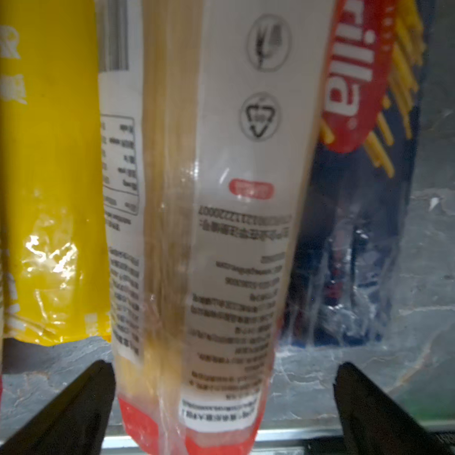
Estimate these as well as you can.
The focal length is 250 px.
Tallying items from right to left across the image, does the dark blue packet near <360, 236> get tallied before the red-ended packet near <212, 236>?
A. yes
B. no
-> A
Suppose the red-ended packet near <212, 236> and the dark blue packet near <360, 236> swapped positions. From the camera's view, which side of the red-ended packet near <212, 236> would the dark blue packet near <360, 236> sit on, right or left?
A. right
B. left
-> B
